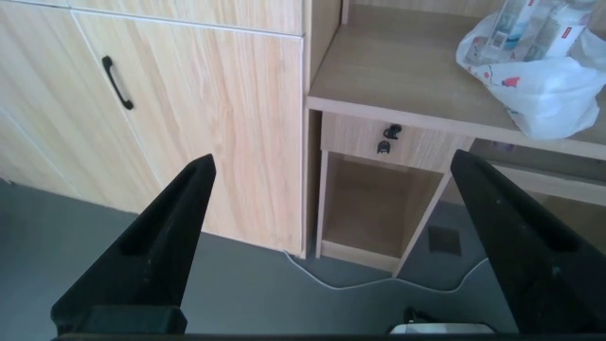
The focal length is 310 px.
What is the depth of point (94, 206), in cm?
107.7
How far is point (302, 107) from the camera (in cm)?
56.3
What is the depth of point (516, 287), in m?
0.087
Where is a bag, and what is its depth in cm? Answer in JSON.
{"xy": [545, 89], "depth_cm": 44.5}
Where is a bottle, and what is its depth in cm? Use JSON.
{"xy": [569, 17], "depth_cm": 44.0}
